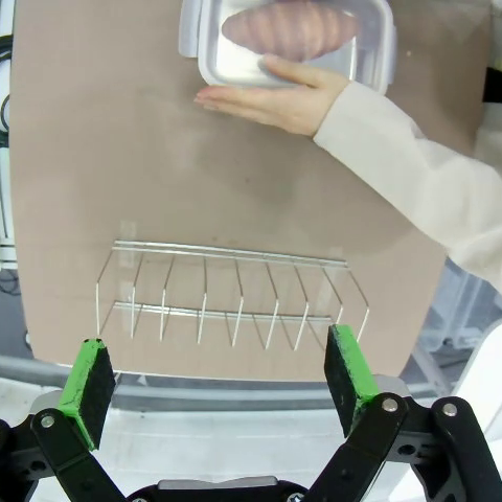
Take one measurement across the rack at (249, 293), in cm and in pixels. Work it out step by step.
Actual size ≈ 37.9 cm
Opposite edges: (97, 287), (368, 308)
Size in pixels = √((368 − 97)² + (308 − 287)²) = 272 px
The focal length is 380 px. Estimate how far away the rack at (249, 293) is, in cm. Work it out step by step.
Distance from the camera = focal length × actual size / size in pixels = 380 × 37.9 / 272 = 52.9 cm
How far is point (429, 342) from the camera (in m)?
1.638
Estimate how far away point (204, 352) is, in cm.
53.3
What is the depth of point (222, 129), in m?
0.411
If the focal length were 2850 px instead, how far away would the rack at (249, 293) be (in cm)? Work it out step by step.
Distance from the camera = focal length × actual size / size in pixels = 2850 × 37.9 / 272 = 397.1 cm
